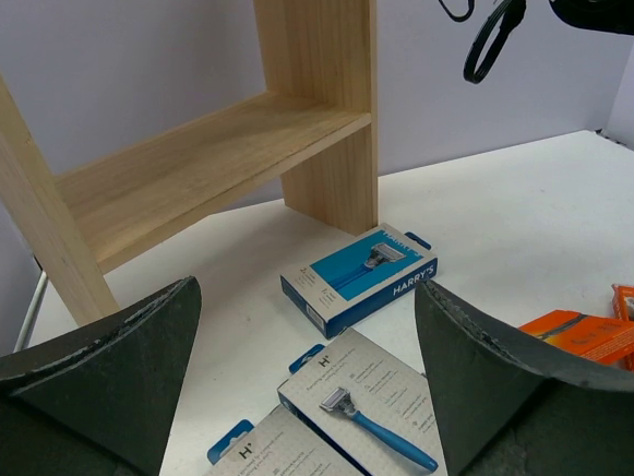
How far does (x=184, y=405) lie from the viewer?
0.477 metres

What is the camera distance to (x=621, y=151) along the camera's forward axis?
0.843 metres

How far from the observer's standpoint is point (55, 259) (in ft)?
1.273

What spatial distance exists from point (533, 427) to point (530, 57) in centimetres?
90.9

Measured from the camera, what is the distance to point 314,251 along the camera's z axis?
676 mm

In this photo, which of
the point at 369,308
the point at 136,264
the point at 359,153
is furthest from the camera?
the point at 136,264

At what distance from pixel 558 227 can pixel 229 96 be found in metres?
0.564

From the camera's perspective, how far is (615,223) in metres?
0.664

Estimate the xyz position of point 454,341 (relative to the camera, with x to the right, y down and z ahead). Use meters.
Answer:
(0.034, 0.025, 0.104)

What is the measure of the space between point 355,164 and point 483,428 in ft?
1.806

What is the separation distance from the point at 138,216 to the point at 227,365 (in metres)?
0.217

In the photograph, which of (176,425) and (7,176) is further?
(176,425)

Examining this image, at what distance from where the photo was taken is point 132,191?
43.7cm

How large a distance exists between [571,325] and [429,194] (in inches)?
14.61

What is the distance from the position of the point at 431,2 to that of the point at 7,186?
65.5cm

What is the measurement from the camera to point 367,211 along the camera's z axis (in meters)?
0.653

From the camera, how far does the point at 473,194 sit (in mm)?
764

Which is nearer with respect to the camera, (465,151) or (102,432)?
(102,432)

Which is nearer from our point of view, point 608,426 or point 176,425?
point 608,426

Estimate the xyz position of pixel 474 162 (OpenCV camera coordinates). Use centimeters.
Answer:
(31.8, -15.3, 86.0)

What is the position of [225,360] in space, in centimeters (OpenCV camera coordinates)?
(-11.1, 14.9, 52.1)

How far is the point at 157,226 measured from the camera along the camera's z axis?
380 mm

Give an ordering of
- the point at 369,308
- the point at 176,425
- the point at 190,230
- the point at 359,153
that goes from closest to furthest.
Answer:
the point at 176,425
the point at 369,308
the point at 359,153
the point at 190,230
